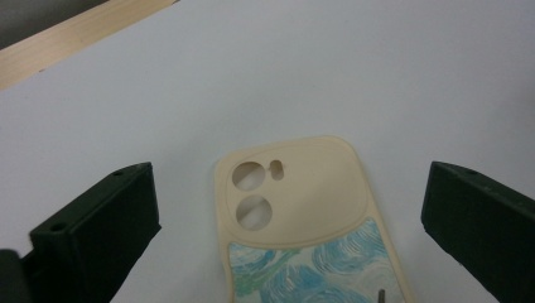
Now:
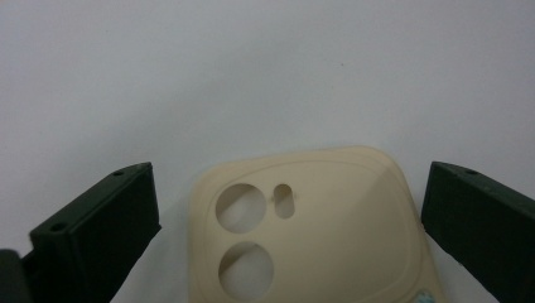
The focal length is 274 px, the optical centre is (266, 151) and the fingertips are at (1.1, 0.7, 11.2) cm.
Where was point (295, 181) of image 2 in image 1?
[284, 158]
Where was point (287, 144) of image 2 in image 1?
[278, 139]
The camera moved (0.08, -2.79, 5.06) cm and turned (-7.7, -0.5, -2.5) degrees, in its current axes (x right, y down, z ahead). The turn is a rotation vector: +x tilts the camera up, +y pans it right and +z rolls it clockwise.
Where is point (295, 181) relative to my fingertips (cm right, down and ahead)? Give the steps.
Match in image 1: (284, 158)
Lens distortion: small
Without the rotation = (284, 158) rotated by (7.7, 0.5, 2.5) degrees = (287, 122)
Disparity in y = 122 - 181 = -59 px
Pixels from centre = 122 - 151 = -29 px
Depth = (focal length * move down - pixels from centre * move ahead) / disparity = (274 * (-2.79) - (-29) * 5.06) / (-59) = (-764.46 - (-146.74)) / (-59) = -617.72 / (-59) = 10.5 cm
Right of the camera = (x - centre x) * depth / focal length = (295 - 266) * 10.5 / 274 = 1.1 cm
Down from the camera = (y - centre y) * depth / focal length = (181 - 151) * 10.5 / 274 = 1.1 cm
Offset = (right, down, depth) - fingertips = (1.1, 1.1, 10.5) - (1.1, 0.7, 11.2) = (0.0, 0.4, -0.7) cm
Between the fingers? yes
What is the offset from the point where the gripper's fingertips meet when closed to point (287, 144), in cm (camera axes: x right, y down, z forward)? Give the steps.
Match in image 1: (278, 139)
Lens distortion: small
Without the rotation = (278, 139) rotated by (7.7, 0.5, 2.5) degrees = (282, 102)
Disparity in y = 102 - 144 = -42 px
Pixels from centre = 102 - 151 = -49 px
Depth = (focal length * move down - pixels from centre * move ahead) / disparity = (274 * (-2.79) - (-49) * 5.06) / (-42) = (-764.46 - (-247.94)) / (-42) = -516.52 / (-42) = 12.3 cm
Right of the camera = (x - centre x) * depth / focal length = (287 - 266) * 12.3 / 274 = 0.9 cm
Down from the camera = (y - centre y) * depth / focal length = (144 - 151) * 12.3 / 274 = -0.3 cm
Offset = (right, down, depth) - fingertips = (0.9, -0.3, 12.3) - (1.1, 0.7, 11.2) = (-0.2, -1.0, 1.1) cm
Between the fingers? maybe
